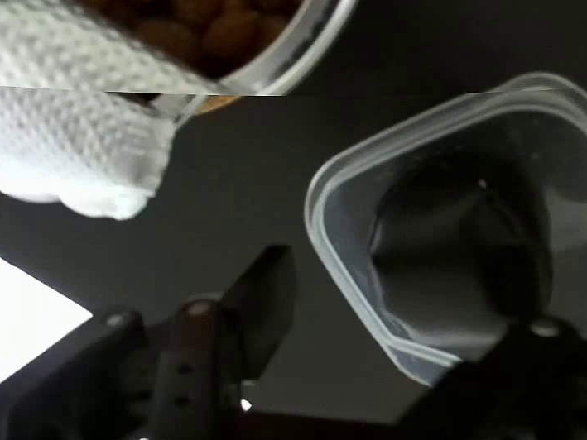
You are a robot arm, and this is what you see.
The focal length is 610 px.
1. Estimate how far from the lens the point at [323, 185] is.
The depth is 8.2 inches.
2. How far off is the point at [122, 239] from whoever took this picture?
About 8.6 inches.
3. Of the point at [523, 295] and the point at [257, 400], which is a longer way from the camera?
The farther one is the point at [523, 295].
